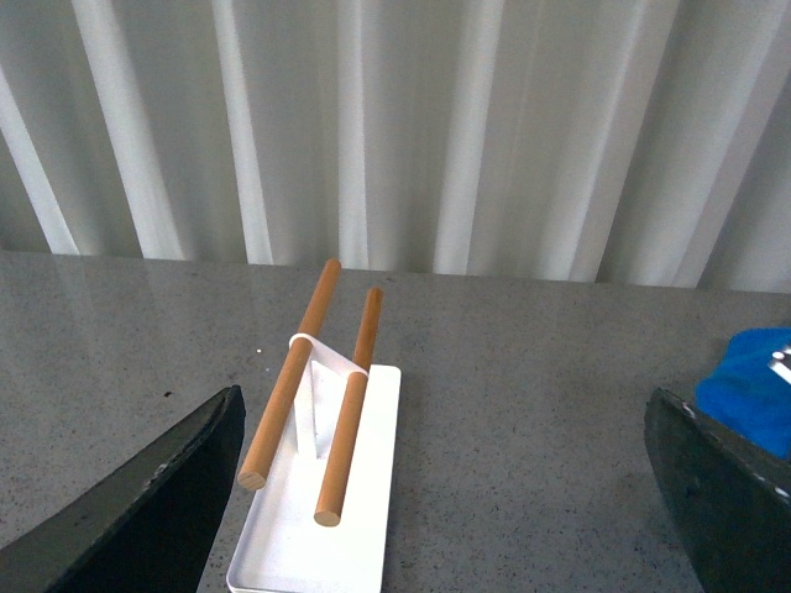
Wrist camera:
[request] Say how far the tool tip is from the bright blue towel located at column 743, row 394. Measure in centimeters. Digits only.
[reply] 43.1
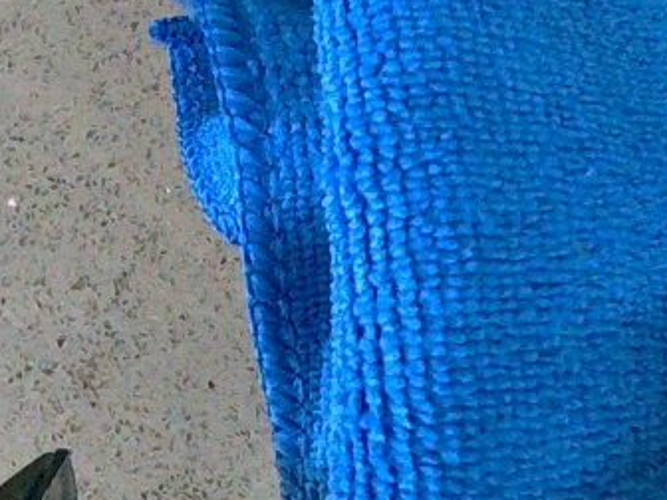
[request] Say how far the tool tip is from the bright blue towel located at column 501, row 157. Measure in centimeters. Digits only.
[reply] 4.3
